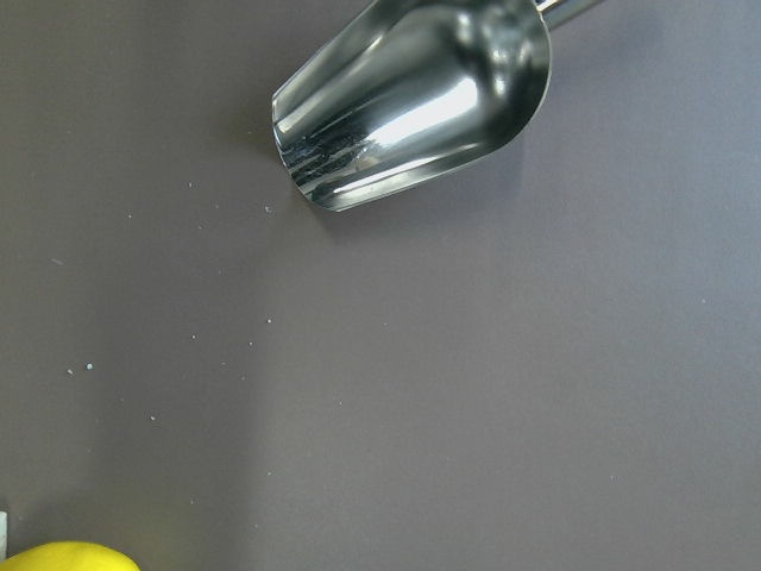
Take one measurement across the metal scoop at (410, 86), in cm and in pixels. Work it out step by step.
True size ≈ 14.7 cm
Edges: (276, 138), (547, 34)
Size in the image = √((547 − 276)² + (138 − 34)²) = 290 px
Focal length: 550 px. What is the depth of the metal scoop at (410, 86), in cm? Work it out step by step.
Distance from the camera = focal length × true size ÷ size in the image = 550 × 14.7 ÷ 290 = 27.9 cm
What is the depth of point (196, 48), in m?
0.304
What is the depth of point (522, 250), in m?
0.315
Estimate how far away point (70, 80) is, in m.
0.301
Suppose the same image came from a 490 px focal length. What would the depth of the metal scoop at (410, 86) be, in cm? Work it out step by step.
Distance from the camera = focal length × true size ÷ size in the image = 490 × 14.7 ÷ 290 = 24.8 cm
